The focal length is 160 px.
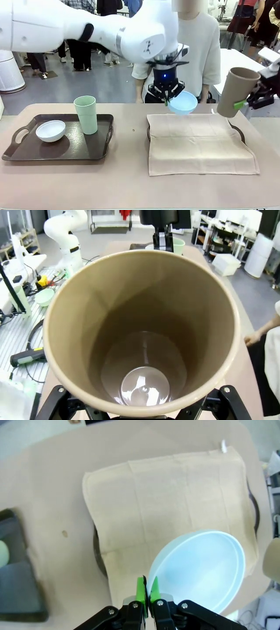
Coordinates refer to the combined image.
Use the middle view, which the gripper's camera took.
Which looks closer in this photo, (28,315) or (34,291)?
(28,315)

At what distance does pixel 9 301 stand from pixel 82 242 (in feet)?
9.503

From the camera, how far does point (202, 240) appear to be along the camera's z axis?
283.3 cm

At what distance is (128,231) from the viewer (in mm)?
3560

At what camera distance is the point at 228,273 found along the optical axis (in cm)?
231.6

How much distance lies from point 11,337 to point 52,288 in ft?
1.219

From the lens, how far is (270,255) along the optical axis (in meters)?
2.428

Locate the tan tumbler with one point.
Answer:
[144,337]

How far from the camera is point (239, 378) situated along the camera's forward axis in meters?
0.362

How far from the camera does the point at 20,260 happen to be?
0.733m

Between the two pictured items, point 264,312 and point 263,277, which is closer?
point 264,312

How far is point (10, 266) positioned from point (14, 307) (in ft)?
1.936

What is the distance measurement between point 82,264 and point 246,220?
2844 mm

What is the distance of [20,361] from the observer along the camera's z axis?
0.472m

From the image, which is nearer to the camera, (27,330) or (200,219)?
(27,330)

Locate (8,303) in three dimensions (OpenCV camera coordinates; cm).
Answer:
(-75.9, -8.7, 67.1)

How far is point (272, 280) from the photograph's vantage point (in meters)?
2.529

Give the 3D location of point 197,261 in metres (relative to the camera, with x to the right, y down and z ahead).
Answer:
(0.302, -0.312, 0.791)
